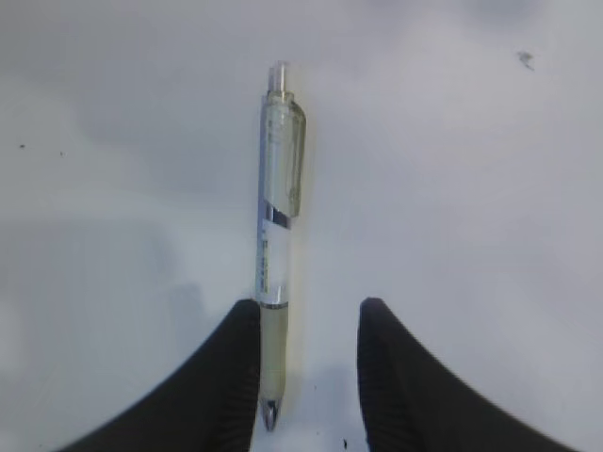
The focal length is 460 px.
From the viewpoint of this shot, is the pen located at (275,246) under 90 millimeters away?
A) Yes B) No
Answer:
B
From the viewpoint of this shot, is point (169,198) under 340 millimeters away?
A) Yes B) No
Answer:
A
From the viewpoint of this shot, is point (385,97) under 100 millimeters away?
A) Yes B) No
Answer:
B
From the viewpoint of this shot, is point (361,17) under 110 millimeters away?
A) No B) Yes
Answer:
A
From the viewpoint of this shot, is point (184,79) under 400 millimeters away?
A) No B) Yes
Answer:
B
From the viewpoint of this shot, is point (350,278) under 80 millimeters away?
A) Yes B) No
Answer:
B
